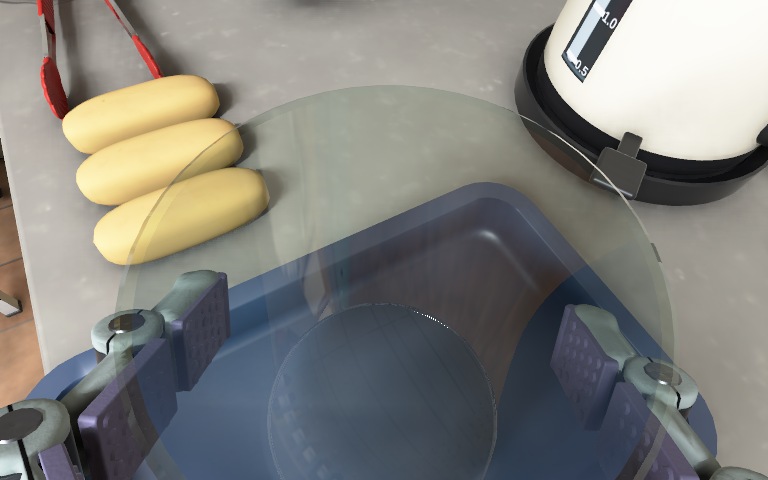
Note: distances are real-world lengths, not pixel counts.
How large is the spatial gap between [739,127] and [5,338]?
145.8 cm

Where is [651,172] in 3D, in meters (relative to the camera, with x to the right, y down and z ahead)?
(0.172, -0.043, 0.291)

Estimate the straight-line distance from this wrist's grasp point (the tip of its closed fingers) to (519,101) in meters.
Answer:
0.25

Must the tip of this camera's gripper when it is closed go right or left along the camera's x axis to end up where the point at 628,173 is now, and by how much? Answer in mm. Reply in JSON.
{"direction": "right", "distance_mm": 135}

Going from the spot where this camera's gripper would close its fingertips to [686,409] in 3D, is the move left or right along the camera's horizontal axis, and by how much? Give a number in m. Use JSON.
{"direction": "right", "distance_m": 0.065}

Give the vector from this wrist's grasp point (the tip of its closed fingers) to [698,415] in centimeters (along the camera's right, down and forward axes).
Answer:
(13.1, 4.9, 5.5)

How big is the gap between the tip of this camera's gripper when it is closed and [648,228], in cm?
22.4

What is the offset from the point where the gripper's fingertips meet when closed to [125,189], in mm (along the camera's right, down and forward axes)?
(-150, -54, 122)

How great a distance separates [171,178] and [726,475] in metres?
0.28

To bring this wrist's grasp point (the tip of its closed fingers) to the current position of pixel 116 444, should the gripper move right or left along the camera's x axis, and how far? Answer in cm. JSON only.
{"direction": "left", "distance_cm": 5.5}

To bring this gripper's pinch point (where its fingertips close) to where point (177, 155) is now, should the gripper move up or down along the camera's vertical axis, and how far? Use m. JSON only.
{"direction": "up", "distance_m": 0.074}

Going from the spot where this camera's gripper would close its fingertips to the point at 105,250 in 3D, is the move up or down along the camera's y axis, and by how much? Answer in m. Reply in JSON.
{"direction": "up", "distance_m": 0.020}

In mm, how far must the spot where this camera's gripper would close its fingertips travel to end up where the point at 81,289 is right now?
196

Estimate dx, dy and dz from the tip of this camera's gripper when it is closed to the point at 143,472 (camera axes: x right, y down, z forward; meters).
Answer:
(-0.107, 0.076, 0.060)

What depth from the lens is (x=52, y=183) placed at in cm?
27.9

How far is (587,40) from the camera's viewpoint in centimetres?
26.7

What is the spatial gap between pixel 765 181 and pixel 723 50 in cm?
14.2

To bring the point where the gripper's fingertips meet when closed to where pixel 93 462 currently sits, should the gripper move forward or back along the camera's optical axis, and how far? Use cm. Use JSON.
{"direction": "back", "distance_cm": 5.2}

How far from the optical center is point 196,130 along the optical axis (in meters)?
0.27

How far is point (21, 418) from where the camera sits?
0.260 feet
